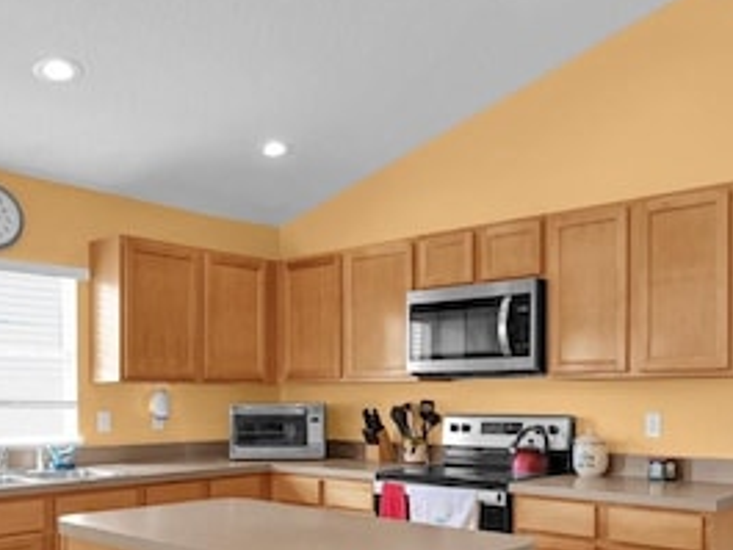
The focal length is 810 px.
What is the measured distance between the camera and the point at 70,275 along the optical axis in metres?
4.66

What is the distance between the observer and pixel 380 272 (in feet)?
15.9

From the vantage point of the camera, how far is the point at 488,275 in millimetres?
4340

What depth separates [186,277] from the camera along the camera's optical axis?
16.0 feet

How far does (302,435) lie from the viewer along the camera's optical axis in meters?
4.98

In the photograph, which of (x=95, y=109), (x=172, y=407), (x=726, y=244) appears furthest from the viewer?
(x=172, y=407)

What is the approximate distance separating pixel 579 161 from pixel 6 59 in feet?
8.97

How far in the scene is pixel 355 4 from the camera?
3.68 meters

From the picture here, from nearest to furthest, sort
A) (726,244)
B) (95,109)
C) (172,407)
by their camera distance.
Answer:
(726,244)
(95,109)
(172,407)

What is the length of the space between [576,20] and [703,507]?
2.39 meters

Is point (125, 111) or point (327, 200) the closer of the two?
point (125, 111)

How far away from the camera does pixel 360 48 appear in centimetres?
402

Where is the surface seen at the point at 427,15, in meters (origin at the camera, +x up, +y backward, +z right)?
(1.14, -3.84, 0.28)

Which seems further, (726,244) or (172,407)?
(172,407)

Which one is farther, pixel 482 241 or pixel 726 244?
pixel 482 241

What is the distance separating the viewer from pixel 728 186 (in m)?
3.47

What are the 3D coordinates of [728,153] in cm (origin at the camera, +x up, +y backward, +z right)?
(54, -377, 165)

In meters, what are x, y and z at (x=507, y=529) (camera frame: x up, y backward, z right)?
(-1.18, -3.61, 0.66)

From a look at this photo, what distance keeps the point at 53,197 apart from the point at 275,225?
1.57m

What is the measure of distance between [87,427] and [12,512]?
1049 millimetres

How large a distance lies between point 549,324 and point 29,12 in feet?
8.69

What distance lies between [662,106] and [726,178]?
19.9 inches

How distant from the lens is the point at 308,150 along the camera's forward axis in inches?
193
